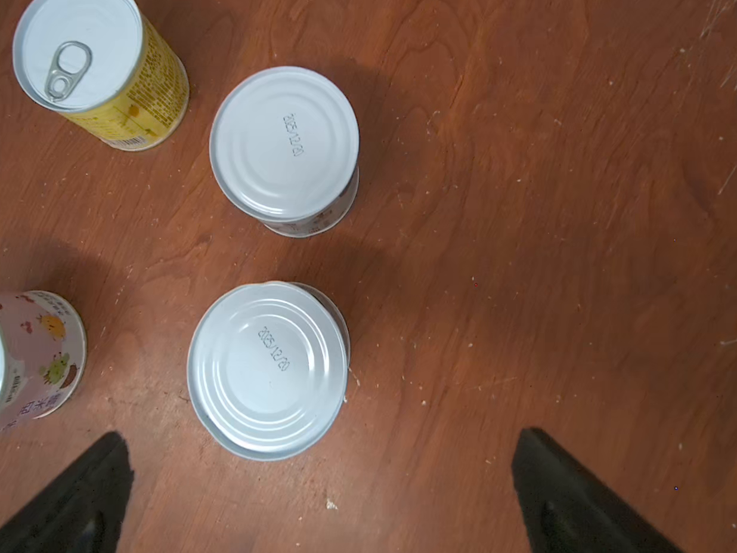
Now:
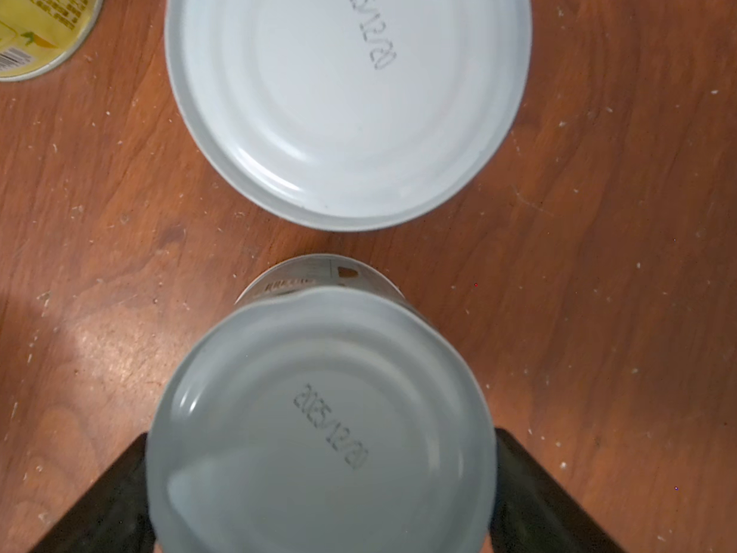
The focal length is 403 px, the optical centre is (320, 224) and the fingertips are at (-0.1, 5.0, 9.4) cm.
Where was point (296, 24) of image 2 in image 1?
[263, 136]
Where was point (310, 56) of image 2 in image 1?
[267, 149]
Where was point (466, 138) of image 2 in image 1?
[329, 187]
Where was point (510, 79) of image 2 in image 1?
[348, 164]
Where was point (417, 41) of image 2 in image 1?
[313, 146]
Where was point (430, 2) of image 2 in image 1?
[319, 130]
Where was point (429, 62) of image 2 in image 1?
[317, 155]
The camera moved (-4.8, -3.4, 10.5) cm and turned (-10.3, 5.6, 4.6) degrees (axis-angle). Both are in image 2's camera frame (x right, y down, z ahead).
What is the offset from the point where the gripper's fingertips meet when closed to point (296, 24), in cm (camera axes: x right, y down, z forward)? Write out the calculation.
Match in image 1: (263, 136)
Lens distortion: small
With the camera's turn undone = (263, 136) rotated by (10.3, -5.6, -4.6) degrees = (207, 60)
Shift in x = 207 - 296 = -89 px
Pixels from centre = 207 - 320 = -113 px
Depth = (focal length * move right - pixels from centre * move ahead) / shift = (403 * (-4.8) - (-113) * 10.5) / (-89) = (-1934.4 - (-1186.5)) / (-89) = -747.9 / (-89) = 8.4 cm
Right of the camera ≈ -0.5 cm
Down from the camera ≈ -3.9 cm
From the fingertips = (right, down, depth) - fingertips = (-0.5, -3.9, 8.4) - (-0.1, 5.0, 9.4) = (-0.4, -8.9, -1.0) cm
If I closed now, would that point be between the fingertips? no
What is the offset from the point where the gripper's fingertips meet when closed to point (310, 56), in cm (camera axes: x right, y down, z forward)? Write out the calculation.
Match in image 1: (267, 149)
Lens distortion: small
With the camera's turn undone = (267, 149) rotated by (10.3, -5.6, -4.6) degrees = (213, 75)
Shift in x = 213 - 310 = -97 px
Pixels from centre = 213 - 320 = -107 px
Depth = (focal length * move right - pixels from centre * move ahead) / shift = (403 * (-4.8) - (-107) * 10.5) / (-97) = (-1934.4 - (-1123.5)) / (-97) = -810.9 / (-97) = 8.4 cm
Right of the camera ≈ -0.2 cm
Down from the camera ≈ -3.2 cm
From the fingertips = (right, down, depth) - fingertips = (-0.2, -3.2, 8.4) - (-0.1, 5.0, 9.4) = (-0.1, -8.2, -1.0) cm
If I closed now, would that point be between the fingertips? no
